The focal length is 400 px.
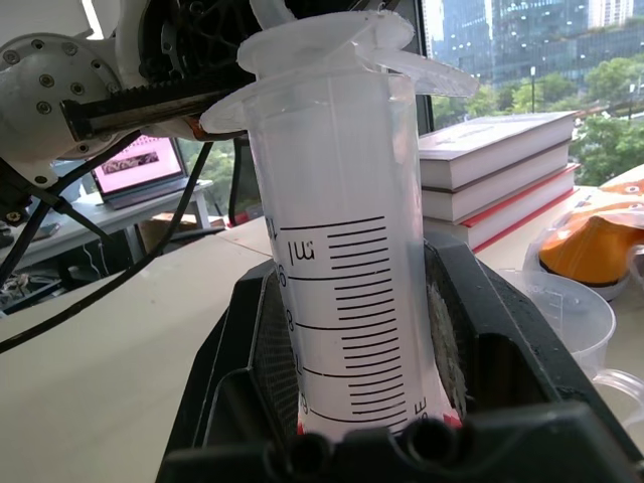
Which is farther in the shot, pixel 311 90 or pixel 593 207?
pixel 593 207

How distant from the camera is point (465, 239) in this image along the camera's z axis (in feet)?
1.519

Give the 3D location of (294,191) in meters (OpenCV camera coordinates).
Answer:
(-0.005, -0.010, 0.081)

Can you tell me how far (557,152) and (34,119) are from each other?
0.580m

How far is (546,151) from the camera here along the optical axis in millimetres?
522

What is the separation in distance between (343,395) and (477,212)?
437 millimetres

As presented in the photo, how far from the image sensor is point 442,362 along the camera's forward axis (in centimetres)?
8.5

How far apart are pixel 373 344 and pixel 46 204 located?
208mm

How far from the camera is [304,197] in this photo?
8.0cm

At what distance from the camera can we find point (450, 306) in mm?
75

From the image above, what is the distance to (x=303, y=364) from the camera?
90mm

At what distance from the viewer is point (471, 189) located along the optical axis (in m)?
0.463

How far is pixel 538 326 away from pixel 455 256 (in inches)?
0.89

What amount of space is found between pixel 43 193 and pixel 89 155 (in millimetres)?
31

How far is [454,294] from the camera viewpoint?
72 millimetres

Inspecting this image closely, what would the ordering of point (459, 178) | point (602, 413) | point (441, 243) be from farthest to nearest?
1. point (459, 178)
2. point (441, 243)
3. point (602, 413)

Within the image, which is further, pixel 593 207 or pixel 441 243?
pixel 593 207

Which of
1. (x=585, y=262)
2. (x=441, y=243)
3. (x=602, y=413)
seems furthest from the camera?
(x=585, y=262)

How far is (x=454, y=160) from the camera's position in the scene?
437 millimetres

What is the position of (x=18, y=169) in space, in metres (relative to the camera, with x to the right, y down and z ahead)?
(-0.152, -0.036, 0.203)

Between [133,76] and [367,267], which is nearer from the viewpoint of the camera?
[367,267]

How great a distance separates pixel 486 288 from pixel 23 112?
8.11 inches

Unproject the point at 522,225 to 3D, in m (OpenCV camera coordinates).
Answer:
(0.266, -0.019, 0.517)
